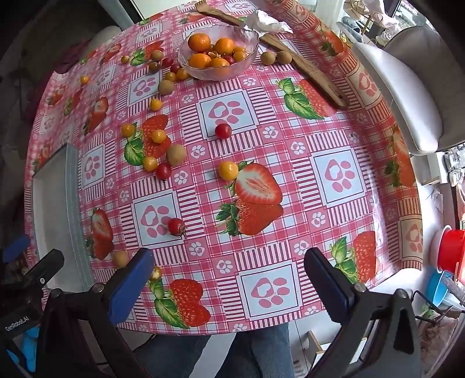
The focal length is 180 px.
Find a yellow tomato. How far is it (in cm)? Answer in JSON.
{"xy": [228, 169], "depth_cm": 20.5}
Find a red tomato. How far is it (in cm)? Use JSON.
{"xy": [223, 130], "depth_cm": 21.3}
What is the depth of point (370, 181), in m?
0.195
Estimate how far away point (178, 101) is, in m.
0.243
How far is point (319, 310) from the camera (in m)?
0.187
